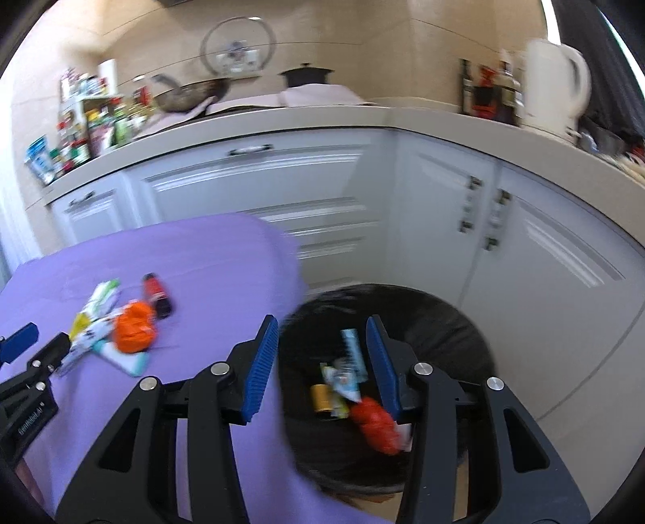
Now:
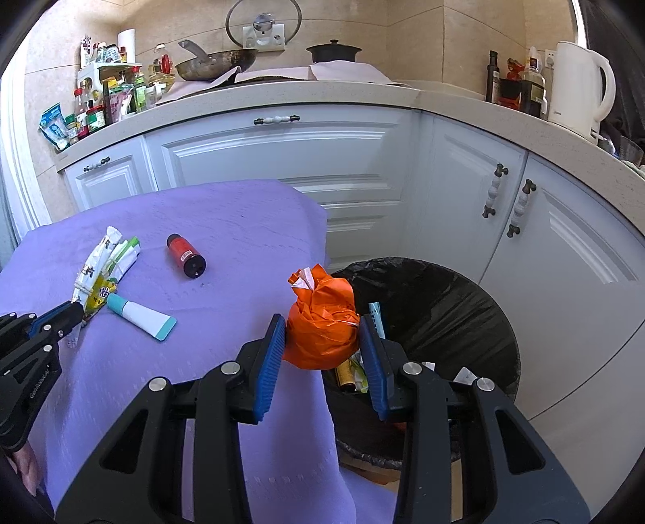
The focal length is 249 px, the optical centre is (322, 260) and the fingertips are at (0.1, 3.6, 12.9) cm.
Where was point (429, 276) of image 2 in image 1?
[401, 300]
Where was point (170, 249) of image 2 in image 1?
[146, 288]
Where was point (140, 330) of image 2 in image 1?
[118, 368]
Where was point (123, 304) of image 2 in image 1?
[104, 344]
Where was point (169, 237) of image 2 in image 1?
[145, 276]
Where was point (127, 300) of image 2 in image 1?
[107, 340]
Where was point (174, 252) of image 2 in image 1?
[149, 292]
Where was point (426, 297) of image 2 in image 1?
[399, 321]
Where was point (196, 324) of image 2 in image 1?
[169, 359]
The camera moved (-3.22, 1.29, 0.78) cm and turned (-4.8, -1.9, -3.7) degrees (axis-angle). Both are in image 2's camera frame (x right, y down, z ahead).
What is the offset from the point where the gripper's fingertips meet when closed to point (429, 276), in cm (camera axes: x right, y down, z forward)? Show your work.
Match in image 1: (401, 300)
Lens distortion: too large to triangulate
Depth by eye ≈ 33.4 cm
Right of the camera ≈ 15.3 cm
Down from the camera ≈ 2.2 cm
Offset = (right, down, depth) - fingertips = (15.3, 2.2, 33.4) - (0.1, 3.6, 12.9) = (15.2, -1.4, 20.5) cm
Is that point where the fingertips would close? no
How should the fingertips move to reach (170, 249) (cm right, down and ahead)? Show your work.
Match in image 1: (146, 288)
Lens distortion: too large to triangulate
Depth by eye ≈ 22.3 cm
Right of the camera ≈ -15.7 cm
Down from the camera ≈ -1.1 cm
Offset = (right, down, depth) - fingertips = (-15.7, -1.1, 22.3) - (0.1, 3.6, 12.9) = (-15.8, -4.7, 9.4) cm
Is that point where the fingertips would close? no
